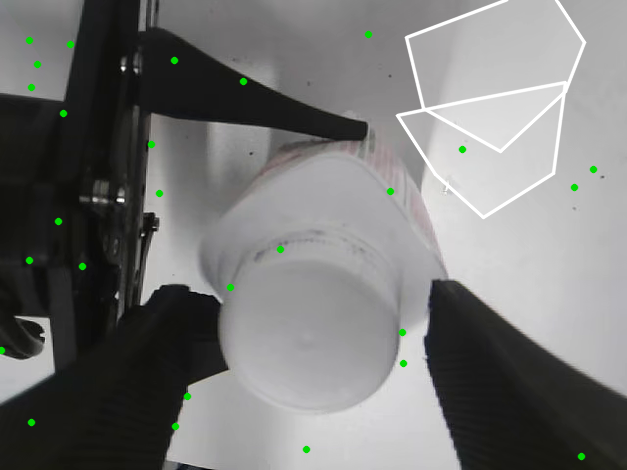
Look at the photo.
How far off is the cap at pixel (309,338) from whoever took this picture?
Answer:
4 inches
